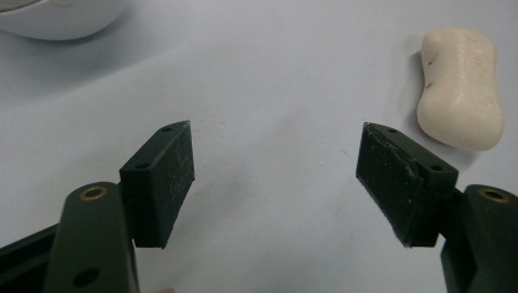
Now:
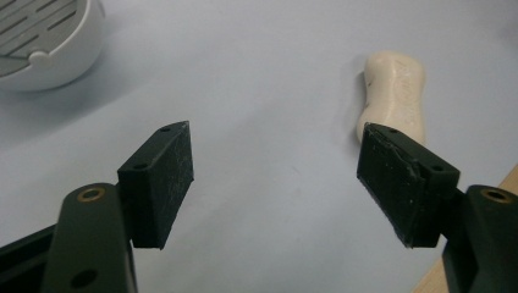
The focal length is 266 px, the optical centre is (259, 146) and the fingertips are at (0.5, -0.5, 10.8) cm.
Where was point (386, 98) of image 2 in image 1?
[456, 76]
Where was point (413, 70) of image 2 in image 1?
[484, 46]
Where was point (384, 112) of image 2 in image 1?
[455, 91]
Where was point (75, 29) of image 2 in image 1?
out of view
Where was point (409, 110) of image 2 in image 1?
[486, 90]
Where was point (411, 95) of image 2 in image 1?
[485, 74]
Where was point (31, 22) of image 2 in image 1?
out of view
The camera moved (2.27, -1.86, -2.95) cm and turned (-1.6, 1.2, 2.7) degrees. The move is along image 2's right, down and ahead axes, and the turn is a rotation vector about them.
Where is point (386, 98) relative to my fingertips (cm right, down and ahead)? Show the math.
Same point in image 1: (456, 76)
Lens distortion: small
Corrected for the turn = (456, 76) rotated by (1.6, -1.2, -2.7) degrees = (445, 60)
Parallax in x = 445 - 386 = 59 px
Pixels from centre = 445 - 259 = 186 px
Depth = (focal length * move right - pixels from centre * move ahead) / parallax = (266 * 2.27 - 186 * (-2.95)) / 59 = (603.82 - (-548.7)) / 59 = 1152.52 / 59 = 19.5 cm
Right of the camera = (x - centre x) * depth / focal length = (386 - 259) * 19.5 / 266 = 9.3 cm
Down from the camera = (y - centre y) * depth / focal length = (98 - 146) * 19.5 / 266 = -3.5 cm
From the fingertips = (right, down, depth) - fingertips = (9.3, -3.5, 19.5) - (0.5, -0.5, 10.8) = (8.8, -3.0, 8.7) cm
Between the fingers? no
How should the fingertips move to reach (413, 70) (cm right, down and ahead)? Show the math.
Same point in image 1: (484, 46)
Lens distortion: small
Corrected for the turn = (484, 46) rotated by (1.6, -1.2, -2.7) degrees = (472, 29)
Parallax in x = 472 - 413 = 59 px
Pixels from centre = 472 - 259 = 213 px
Depth = (focal length * move right - pixels from centre * move ahead) / parallax = (266 * 2.27 - 213 * (-2.95)) / 59 = (603.82 - (-628.35)) / 59 = 1232.17 / 59 = 20.9 cm
Right of the camera ~ 12.3 cm
Down from the camera ~ -6.1 cm
From the fingertips = (right, down, depth) - fingertips = (12.3, -6.1, 20.9) - (0.5, -0.5, 10.8) = (11.8, -5.6, 10.1) cm
Between the fingers? no
